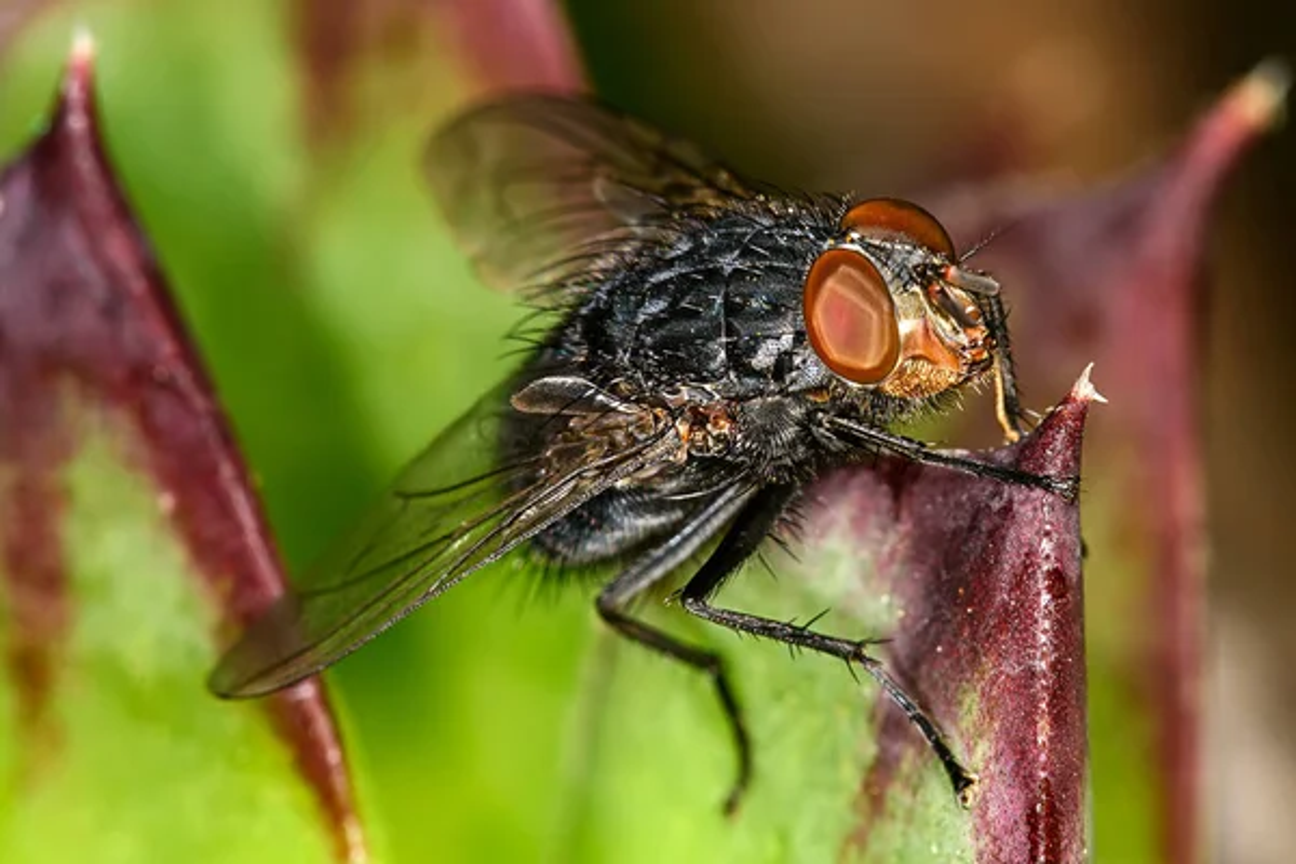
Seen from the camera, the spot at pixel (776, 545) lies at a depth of 39 millimetres.
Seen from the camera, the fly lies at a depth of 39 millimetres.
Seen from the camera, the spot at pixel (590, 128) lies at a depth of 45 millimetres.
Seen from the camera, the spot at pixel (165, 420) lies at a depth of 37 millimetres.
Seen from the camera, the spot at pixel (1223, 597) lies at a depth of 52 millimetres.
